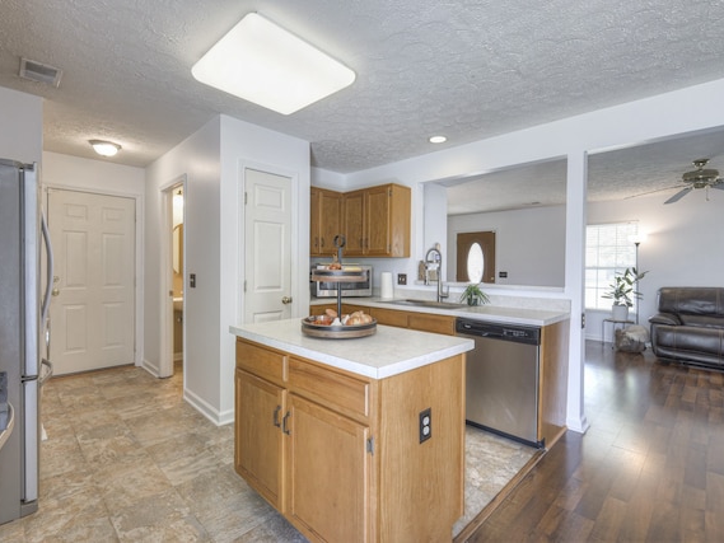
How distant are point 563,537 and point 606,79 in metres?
2.55

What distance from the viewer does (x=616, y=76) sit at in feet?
7.44

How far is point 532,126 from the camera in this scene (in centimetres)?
306

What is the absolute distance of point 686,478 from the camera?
2.20 metres

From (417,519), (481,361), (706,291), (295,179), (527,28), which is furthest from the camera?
(706,291)

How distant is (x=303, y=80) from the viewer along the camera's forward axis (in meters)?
1.94

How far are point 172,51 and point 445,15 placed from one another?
4.75 feet

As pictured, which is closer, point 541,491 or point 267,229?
point 541,491

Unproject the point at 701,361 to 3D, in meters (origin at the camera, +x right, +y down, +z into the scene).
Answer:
(4.16, 1.10, 4.57)

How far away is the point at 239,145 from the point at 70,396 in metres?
2.81

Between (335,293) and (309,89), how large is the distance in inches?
88.6

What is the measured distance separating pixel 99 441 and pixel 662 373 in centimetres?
567

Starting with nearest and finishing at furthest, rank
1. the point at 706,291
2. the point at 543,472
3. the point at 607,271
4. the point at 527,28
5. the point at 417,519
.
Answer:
the point at 417,519
the point at 527,28
the point at 543,472
the point at 706,291
the point at 607,271

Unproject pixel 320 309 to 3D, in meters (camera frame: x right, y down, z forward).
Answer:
(-0.43, 0.39, 3.79)

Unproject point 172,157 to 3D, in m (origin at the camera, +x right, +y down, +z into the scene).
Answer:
(-1.91, -1.15, 3.71)

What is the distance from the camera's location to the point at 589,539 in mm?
1709

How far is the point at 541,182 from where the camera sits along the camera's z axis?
16.2ft

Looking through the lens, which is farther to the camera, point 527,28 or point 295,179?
point 295,179

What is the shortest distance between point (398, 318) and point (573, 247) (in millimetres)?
1509

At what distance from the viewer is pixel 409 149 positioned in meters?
3.71

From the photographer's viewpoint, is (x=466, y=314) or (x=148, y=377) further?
(x=148, y=377)

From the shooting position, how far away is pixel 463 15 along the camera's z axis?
5.64ft

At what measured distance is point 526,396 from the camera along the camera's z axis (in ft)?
8.44
